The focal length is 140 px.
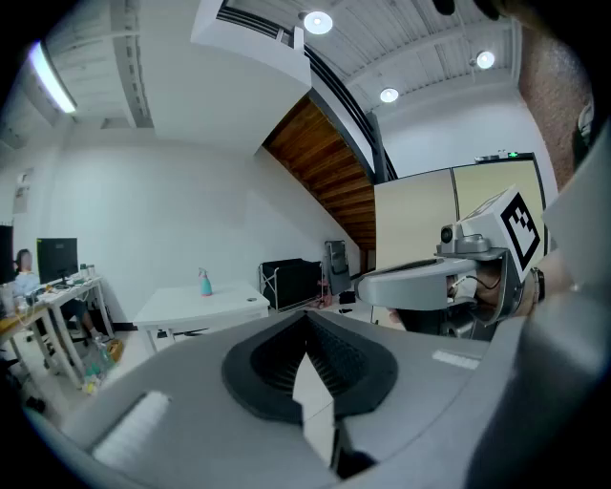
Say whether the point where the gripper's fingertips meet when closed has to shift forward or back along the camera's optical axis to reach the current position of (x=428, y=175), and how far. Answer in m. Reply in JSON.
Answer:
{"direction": "forward", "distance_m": 1.005}

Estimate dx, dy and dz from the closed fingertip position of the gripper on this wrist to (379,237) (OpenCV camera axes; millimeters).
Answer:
(873, -99, 1510)

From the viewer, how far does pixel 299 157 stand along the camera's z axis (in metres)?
2.18

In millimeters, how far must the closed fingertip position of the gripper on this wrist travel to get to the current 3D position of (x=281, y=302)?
1881

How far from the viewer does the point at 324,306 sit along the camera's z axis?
224.8cm

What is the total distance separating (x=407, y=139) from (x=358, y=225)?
8.726ft

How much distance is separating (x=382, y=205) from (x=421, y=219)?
0.47 metres

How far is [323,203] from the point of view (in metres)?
2.92

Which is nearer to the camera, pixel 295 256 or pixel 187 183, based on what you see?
pixel 187 183

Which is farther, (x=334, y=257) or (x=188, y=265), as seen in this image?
(x=334, y=257)

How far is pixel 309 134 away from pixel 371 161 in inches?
39.76

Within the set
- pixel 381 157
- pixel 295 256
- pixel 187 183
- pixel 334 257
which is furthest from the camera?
pixel 334 257

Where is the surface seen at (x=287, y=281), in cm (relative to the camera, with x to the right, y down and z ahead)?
(-23.9, 52.6, 183.5)

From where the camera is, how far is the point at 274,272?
176.0 centimetres

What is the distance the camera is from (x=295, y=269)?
1.90m

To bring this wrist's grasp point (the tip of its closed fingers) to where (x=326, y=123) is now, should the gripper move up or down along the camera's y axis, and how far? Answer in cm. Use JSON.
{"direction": "up", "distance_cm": 150.4}

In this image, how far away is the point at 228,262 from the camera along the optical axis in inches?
72.32

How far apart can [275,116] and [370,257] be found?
4.00 meters

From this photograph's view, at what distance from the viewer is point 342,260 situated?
3.05 m

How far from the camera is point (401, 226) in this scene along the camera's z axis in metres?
1.40

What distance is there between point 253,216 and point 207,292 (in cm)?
139.7

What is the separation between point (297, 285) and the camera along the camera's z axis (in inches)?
77.21

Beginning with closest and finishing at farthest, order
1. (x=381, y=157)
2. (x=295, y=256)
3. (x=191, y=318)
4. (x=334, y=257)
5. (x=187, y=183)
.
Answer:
(x=191, y=318) < (x=187, y=183) < (x=381, y=157) < (x=295, y=256) < (x=334, y=257)

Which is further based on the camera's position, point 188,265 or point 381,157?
point 381,157

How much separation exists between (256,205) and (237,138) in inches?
38.63

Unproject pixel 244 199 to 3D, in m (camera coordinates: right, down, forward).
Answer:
(-0.892, -0.613, 1.963)

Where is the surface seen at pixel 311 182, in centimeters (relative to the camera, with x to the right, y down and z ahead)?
(10.6, -110.5, 261.3)
